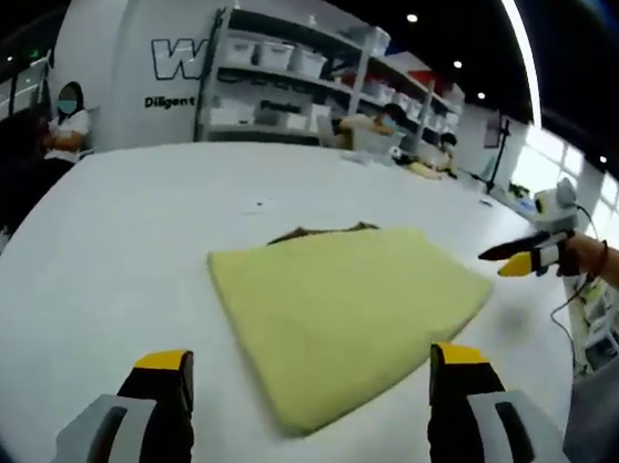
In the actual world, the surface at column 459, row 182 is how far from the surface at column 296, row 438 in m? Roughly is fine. 1.86 m.
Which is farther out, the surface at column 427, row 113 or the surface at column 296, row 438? The surface at column 427, row 113.
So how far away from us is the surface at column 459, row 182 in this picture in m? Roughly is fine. 1.49 m.
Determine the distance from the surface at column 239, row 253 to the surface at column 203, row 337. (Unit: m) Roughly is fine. 0.11 m.
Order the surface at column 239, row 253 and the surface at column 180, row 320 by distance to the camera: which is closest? The surface at column 180, row 320.
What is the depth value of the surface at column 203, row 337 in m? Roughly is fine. 0.16 m.
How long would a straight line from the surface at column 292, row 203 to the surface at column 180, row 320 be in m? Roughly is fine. 0.30 m.
